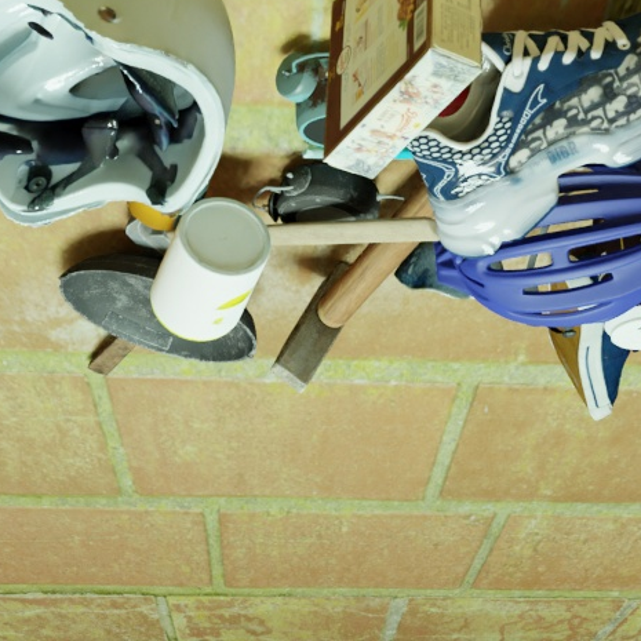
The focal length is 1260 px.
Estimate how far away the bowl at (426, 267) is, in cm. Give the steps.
Edges: (395, 271), (470, 298)
Actual size ≈ 7.4 cm
Size in pixels = √((470 - 395)² + (298 - 271)²) = 80 px
Distance = focal length · actual size / size in pixels = 1260 · 7.4 / 80 = 116.5 cm
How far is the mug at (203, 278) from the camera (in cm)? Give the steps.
Edges: (239, 201), (181, 339)
Actual size ≈ 12.8 cm
Size in pixels = √((239 - 181)² + (339 - 201)²) = 150 px
Distance = focal length · actual size / size in pixels = 1260 · 12.8 / 150 = 107.5 cm
